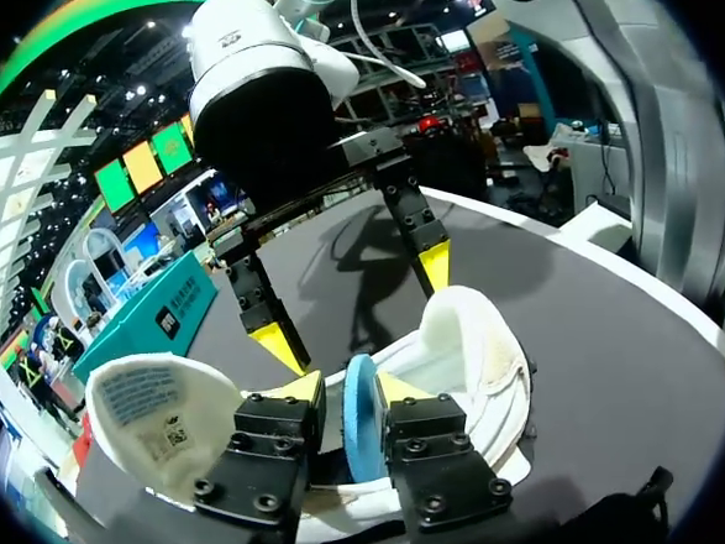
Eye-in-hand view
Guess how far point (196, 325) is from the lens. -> around 49.3 centimetres
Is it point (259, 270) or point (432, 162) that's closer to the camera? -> point (259, 270)
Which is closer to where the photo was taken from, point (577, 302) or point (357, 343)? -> point (577, 302)
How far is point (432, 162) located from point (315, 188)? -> around 197.3 centimetres
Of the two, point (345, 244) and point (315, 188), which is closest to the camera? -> point (315, 188)
